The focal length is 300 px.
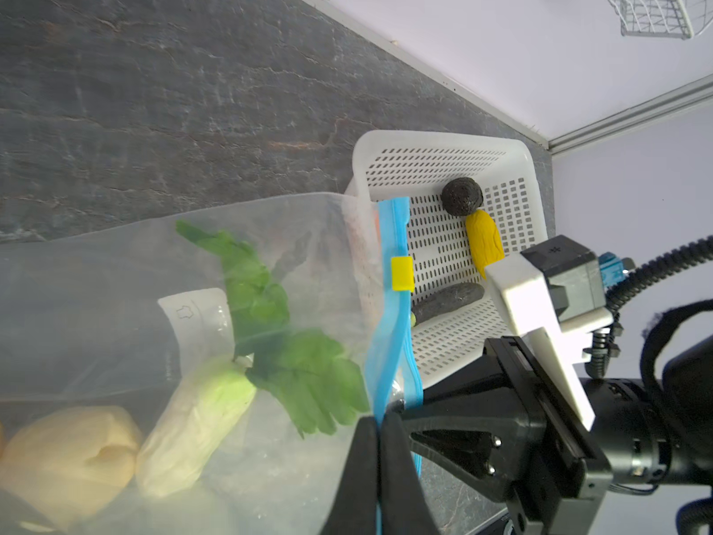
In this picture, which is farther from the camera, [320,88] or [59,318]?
[320,88]

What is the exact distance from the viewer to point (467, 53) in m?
0.503

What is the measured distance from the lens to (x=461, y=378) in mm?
195

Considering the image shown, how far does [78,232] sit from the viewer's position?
26.4 centimetres

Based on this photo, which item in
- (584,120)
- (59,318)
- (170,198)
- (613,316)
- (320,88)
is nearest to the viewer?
(613,316)

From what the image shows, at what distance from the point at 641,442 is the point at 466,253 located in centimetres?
38.0

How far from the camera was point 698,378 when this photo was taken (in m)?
0.145

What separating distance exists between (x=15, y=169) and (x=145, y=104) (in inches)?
4.25

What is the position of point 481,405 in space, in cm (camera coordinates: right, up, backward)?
(7.4, -7.6, -17.6)

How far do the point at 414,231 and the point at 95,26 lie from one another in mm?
397

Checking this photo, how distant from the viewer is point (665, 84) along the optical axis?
557 mm

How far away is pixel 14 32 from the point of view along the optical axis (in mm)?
253

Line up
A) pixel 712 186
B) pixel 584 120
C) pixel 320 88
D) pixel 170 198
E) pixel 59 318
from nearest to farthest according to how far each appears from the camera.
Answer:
pixel 59 318, pixel 170 198, pixel 320 88, pixel 712 186, pixel 584 120

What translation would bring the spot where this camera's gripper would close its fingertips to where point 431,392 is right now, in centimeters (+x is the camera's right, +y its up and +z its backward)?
(4.4, -2.6, -9.9)

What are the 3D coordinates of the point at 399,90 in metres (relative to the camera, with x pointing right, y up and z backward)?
(0.069, 0.261, -0.468)

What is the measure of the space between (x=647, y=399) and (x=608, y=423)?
0.115ft

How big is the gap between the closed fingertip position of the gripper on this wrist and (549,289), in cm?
10.6

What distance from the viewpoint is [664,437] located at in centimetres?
15.9

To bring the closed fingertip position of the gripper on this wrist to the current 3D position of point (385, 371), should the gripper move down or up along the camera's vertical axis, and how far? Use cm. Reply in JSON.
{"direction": "up", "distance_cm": 1.9}

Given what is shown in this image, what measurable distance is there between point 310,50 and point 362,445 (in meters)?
0.442

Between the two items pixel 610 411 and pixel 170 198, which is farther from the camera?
pixel 170 198

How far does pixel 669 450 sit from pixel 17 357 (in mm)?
437

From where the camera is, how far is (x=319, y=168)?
0.385 metres

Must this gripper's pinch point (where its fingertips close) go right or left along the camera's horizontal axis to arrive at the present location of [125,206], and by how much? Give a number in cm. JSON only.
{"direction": "left", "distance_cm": 21.1}

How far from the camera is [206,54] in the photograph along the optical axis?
32.6 centimetres

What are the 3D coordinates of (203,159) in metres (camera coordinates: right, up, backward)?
(-0.156, 0.103, -0.316)

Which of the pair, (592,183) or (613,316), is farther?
(592,183)
